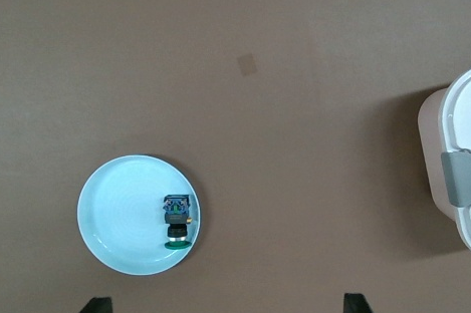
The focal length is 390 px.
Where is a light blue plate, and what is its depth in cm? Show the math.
Position in the image: (122, 215)
Endpoints: (139, 155), (139, 274)
Size in the image = 274 − 155 = 119 px
Real size ≈ 18.1 cm
Distance from the camera = focal length × real size ÷ size in the image = 390 × 18.1 ÷ 119 = 59.3 cm
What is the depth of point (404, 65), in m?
0.572
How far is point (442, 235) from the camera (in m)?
0.597
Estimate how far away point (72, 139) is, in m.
0.587
